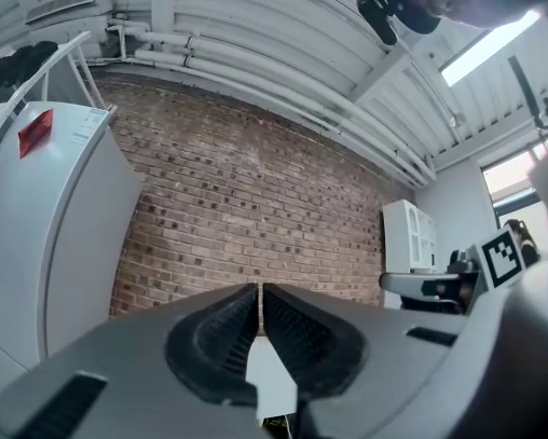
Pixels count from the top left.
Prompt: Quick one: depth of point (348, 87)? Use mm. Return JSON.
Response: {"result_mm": 1329}

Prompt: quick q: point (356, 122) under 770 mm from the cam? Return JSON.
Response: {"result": false}

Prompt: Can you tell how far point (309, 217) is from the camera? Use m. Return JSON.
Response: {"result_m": 1.265}

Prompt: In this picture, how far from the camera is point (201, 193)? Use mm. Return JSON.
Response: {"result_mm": 959}

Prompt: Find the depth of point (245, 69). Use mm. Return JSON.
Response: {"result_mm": 1067}

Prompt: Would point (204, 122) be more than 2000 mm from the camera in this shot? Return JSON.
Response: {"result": false}

